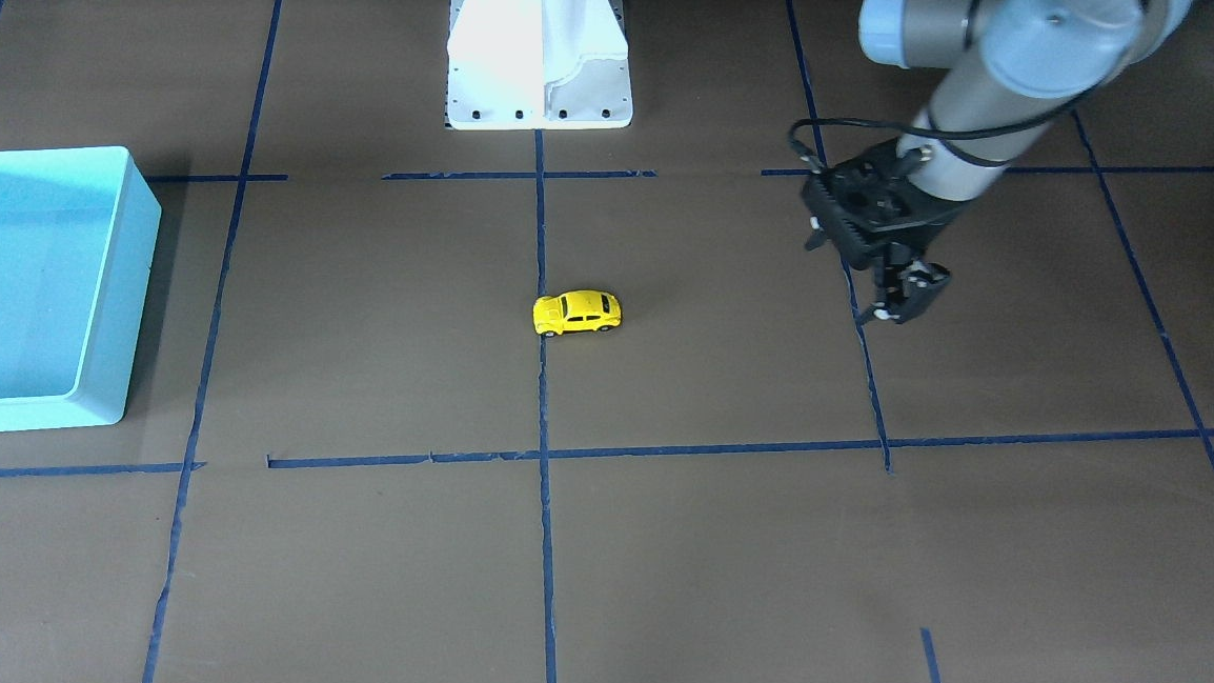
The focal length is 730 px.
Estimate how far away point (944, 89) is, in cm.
49.8
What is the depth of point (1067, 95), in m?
0.459
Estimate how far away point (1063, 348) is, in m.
0.923
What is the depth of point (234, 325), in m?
0.883
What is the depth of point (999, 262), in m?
0.970
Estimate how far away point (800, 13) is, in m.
1.137
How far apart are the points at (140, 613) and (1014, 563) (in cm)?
93.8
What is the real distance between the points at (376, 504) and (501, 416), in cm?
17.0
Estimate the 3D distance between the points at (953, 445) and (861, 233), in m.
0.438
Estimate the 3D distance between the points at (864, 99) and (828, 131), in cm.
8.3
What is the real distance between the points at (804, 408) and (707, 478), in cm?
15.2
